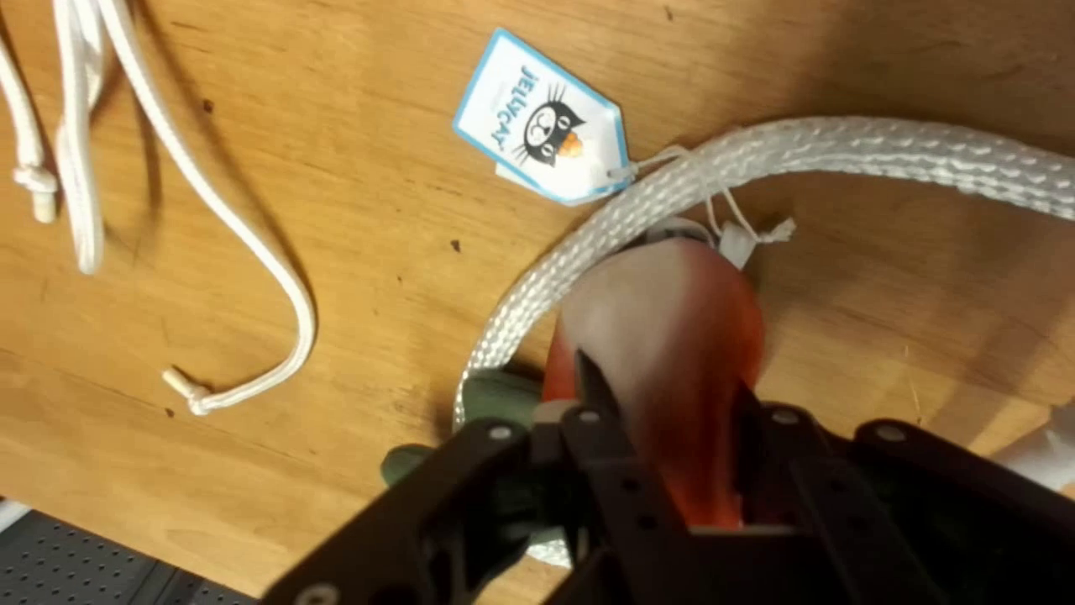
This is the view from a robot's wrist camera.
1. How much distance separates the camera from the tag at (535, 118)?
0.175 meters.
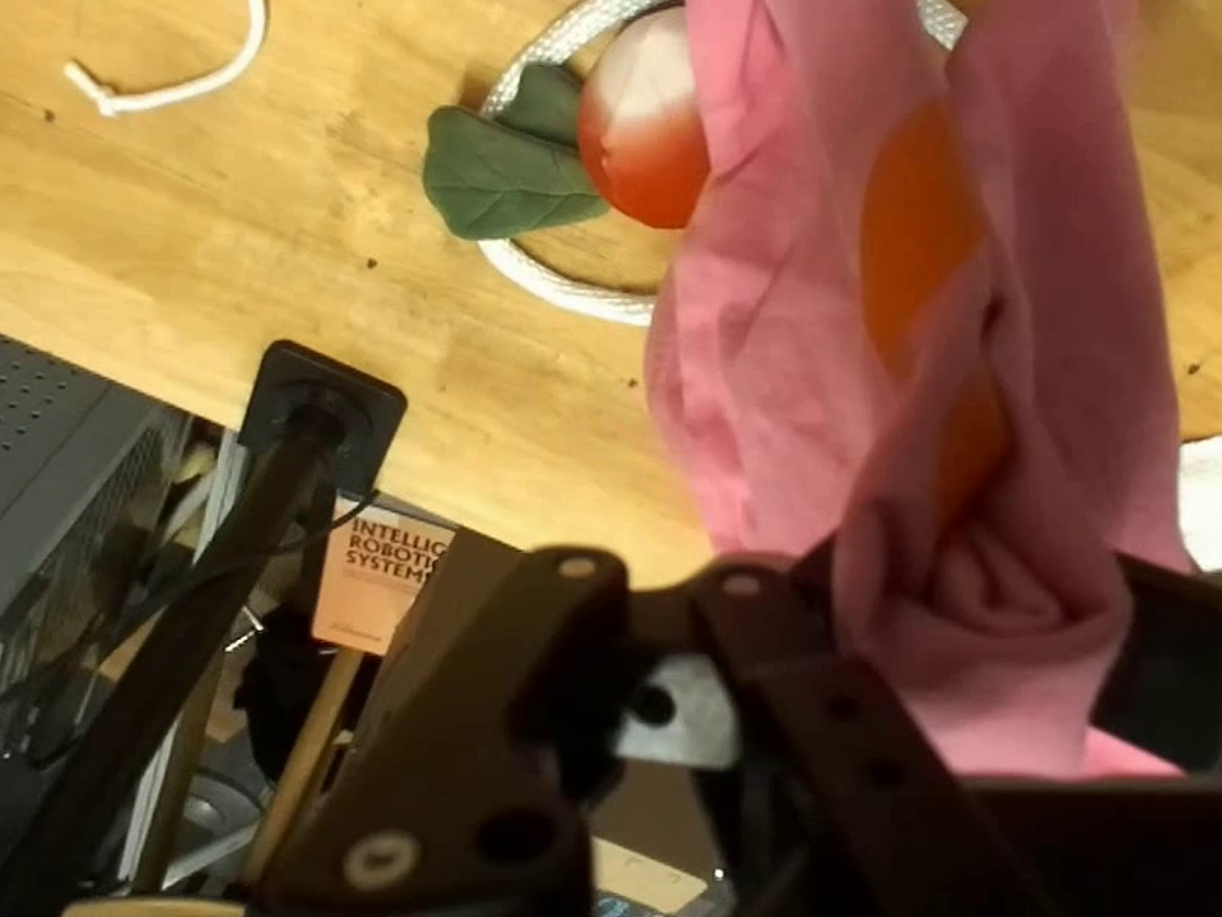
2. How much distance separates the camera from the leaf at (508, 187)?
0.462 meters.
